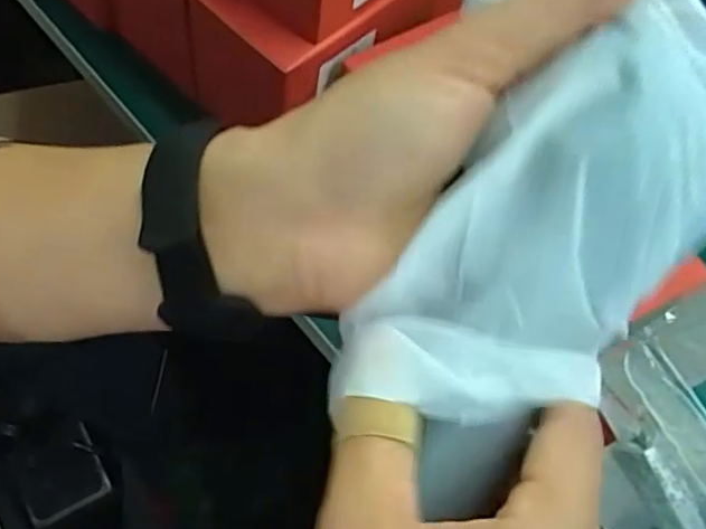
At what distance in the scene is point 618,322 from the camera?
8.51 inches

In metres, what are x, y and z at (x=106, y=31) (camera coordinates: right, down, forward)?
(-0.155, -0.143, 0.447)

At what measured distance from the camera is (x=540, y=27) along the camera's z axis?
20.4cm

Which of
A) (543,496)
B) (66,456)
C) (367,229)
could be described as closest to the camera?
(543,496)

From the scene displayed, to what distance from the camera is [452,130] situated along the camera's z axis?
19.6 centimetres

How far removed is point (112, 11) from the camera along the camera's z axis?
434mm

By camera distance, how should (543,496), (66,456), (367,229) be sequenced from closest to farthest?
(543,496) → (367,229) → (66,456)

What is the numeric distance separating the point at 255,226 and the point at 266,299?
23 mm

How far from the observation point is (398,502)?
170mm

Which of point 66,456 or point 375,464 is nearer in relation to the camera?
point 375,464

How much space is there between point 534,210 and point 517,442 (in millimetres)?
64

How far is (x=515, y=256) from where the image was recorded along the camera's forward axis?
19.6 centimetres

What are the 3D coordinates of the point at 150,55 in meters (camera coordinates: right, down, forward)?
(-0.126, -0.127, 0.444)

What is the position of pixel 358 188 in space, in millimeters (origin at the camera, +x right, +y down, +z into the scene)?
(1, -20, 198)

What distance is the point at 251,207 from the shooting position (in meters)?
0.208

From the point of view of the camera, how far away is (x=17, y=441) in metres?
0.373

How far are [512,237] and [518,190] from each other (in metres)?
0.013

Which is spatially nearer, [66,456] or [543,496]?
[543,496]

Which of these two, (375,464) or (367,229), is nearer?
(375,464)

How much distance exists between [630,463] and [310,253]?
18.4cm

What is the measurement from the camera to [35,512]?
353mm

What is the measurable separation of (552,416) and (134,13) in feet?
1.150

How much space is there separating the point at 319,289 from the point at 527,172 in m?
0.066
